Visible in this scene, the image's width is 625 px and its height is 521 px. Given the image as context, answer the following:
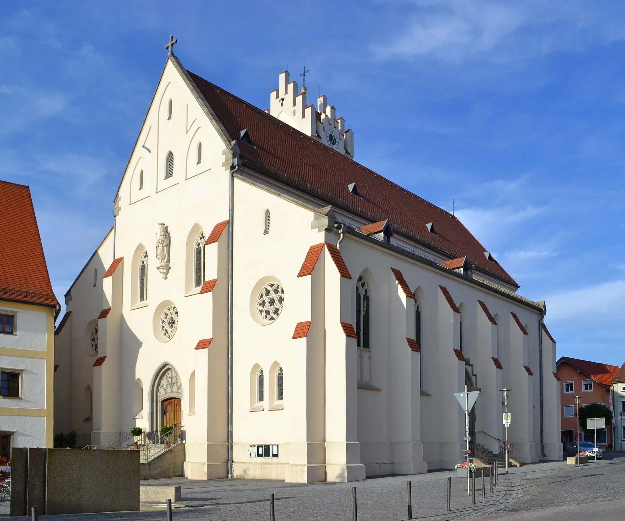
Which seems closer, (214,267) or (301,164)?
(214,267)

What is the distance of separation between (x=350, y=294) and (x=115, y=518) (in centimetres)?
1381

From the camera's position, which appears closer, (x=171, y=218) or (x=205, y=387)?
(x=205, y=387)

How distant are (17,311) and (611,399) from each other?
59987mm

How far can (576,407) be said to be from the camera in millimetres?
72625

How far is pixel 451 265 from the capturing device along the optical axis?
39.3 m

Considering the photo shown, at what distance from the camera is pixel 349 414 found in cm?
2572

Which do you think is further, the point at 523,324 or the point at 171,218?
the point at 523,324

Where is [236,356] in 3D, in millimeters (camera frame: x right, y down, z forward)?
(-2962, 3745, 28844)

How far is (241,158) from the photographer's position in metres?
30.4

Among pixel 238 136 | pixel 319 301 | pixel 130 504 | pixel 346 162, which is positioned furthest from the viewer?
pixel 346 162

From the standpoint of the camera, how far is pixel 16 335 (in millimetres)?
29219

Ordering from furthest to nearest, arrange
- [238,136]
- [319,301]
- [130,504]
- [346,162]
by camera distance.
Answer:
[346,162], [238,136], [319,301], [130,504]

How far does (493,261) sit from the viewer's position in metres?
52.6

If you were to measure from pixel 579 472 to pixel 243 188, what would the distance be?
17694 mm

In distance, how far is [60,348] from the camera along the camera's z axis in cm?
3725

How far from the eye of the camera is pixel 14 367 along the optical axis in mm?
28766

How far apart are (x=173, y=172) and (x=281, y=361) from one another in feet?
36.8

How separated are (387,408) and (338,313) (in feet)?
18.5

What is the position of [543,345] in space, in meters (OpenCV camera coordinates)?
(14.68, 5.38, 46.84)

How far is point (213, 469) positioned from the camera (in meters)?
27.4

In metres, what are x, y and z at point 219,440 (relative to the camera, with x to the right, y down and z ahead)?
(-3.54, 6.86, 28.06)

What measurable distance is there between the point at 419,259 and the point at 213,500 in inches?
671
